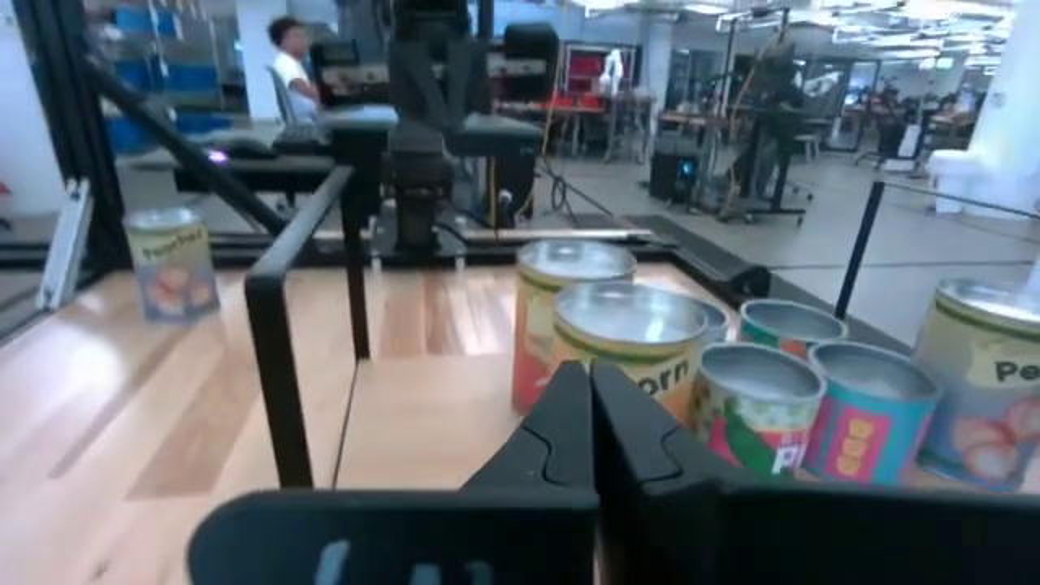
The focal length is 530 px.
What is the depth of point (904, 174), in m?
4.269
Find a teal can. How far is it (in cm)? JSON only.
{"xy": [788, 325], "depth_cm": 34.3}
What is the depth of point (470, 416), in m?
0.326
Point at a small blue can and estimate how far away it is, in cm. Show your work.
Pixel: (168, 234)
Endpoints: (162, 211), (187, 322)
Apparent size = √((187 − 162)² + (322 − 211)²) = 114 px
Physical size ≈ 11.2 cm
Depth = focal length × physical size / apparent size = 530 × 11.2 / 114 = 52.1 cm
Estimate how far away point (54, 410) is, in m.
0.387
